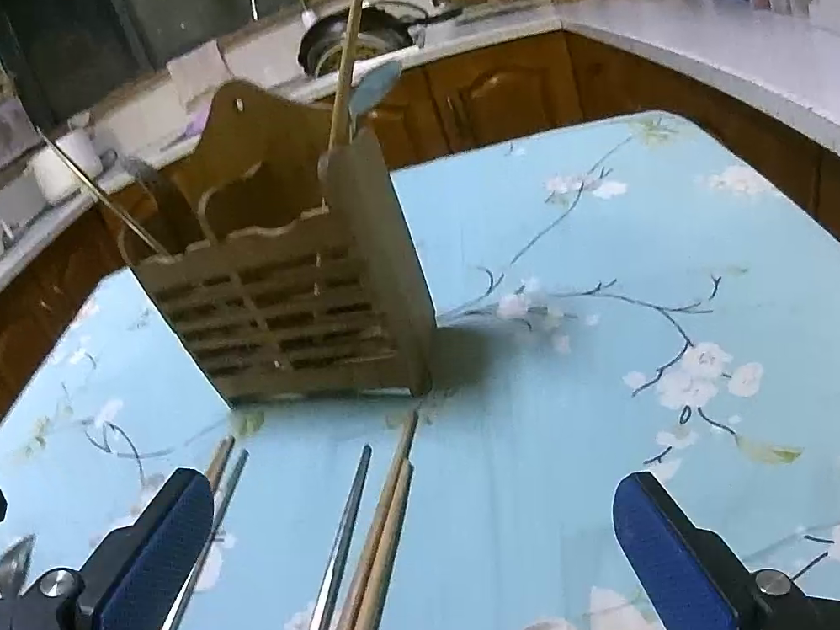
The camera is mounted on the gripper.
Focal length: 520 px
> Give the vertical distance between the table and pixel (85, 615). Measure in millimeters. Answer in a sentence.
It's 138 mm up.
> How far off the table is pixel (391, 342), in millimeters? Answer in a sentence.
Its height is 35 mm.
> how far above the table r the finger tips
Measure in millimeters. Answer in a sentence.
The tips are 88 mm up.
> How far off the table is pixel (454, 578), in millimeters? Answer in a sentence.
It's 0 mm up.
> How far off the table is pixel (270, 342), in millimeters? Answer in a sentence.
It's 46 mm up.
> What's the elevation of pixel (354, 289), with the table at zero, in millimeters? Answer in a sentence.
Its height is 70 mm.
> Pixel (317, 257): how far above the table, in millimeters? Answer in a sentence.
It's 92 mm up.
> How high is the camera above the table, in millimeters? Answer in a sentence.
The camera is at 190 mm.
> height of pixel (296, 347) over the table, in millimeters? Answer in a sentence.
It's 40 mm up.
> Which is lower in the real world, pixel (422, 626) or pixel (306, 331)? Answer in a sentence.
Pixel (422, 626) is lower.
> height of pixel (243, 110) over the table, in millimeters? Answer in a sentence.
It's 161 mm up.
